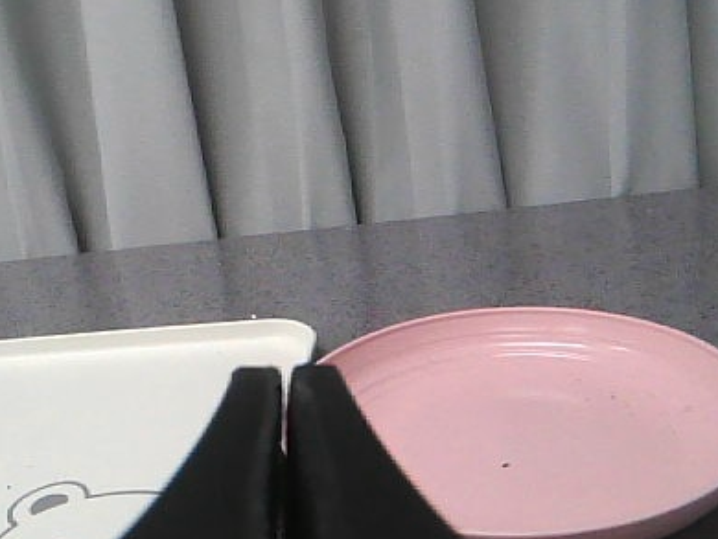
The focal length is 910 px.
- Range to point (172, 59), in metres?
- 0.747 metres
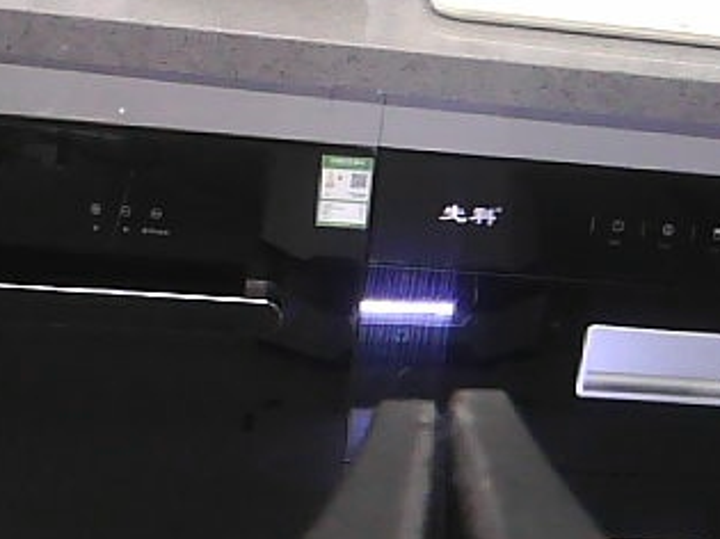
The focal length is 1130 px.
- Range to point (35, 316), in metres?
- 0.979 metres
